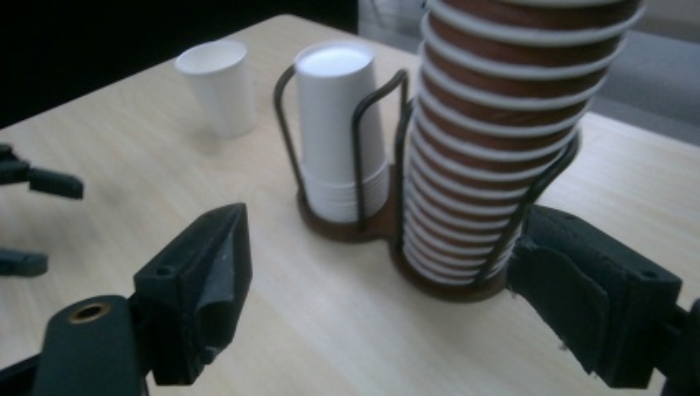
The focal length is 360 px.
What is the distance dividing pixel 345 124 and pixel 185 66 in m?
0.244

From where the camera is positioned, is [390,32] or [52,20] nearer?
[52,20]

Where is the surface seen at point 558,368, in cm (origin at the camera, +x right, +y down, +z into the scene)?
(13.6, 11.1, 23.1)

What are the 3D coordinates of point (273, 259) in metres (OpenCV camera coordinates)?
(-0.066, 0.054, 0.310)

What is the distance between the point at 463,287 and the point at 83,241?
0.349 m

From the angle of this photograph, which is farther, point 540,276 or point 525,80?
point 525,80

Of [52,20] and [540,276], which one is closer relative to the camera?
[540,276]

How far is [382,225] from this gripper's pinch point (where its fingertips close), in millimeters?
204

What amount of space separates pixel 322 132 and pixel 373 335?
0.152 meters

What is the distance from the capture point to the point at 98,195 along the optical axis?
384 mm

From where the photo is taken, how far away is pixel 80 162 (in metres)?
0.426

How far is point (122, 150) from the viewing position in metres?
0.435

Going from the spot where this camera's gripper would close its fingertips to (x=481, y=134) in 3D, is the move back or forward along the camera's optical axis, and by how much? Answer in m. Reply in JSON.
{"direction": "forward", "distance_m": 0.061}

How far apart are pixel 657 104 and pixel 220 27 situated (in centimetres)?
169.9

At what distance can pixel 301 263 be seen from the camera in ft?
1.002

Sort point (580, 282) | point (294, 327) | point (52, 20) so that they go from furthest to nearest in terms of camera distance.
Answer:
point (52, 20), point (294, 327), point (580, 282)

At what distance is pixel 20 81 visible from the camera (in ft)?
1.800

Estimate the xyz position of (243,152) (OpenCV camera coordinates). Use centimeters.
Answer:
(-12.2, -5.2, 41.5)

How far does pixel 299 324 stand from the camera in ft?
0.881

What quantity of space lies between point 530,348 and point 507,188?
123 mm

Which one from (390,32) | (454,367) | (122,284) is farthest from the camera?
(390,32)

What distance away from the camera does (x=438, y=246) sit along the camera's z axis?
0.801ft

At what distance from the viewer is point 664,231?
30.1cm

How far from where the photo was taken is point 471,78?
0.515 feet

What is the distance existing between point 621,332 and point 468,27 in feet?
0.400

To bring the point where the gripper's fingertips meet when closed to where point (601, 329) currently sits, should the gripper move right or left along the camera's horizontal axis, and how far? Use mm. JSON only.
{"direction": "right", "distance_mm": 39}

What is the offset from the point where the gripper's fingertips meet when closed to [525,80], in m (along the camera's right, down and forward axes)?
(0.064, -0.055, 0.036)
